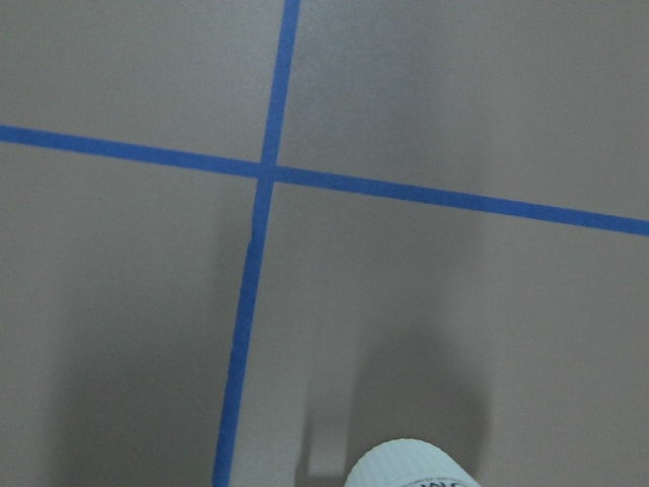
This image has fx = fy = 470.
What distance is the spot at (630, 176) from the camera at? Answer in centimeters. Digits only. 30.6
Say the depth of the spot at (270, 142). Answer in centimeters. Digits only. 29.1
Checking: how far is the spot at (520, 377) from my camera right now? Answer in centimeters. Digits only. 28.9
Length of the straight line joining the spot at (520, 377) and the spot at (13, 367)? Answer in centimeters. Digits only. 30.1
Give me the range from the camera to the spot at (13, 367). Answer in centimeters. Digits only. 26.9
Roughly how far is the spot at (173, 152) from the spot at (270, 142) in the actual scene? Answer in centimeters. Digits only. 5.9
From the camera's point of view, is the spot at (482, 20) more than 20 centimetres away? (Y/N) Y
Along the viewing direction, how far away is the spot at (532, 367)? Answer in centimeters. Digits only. 29.0
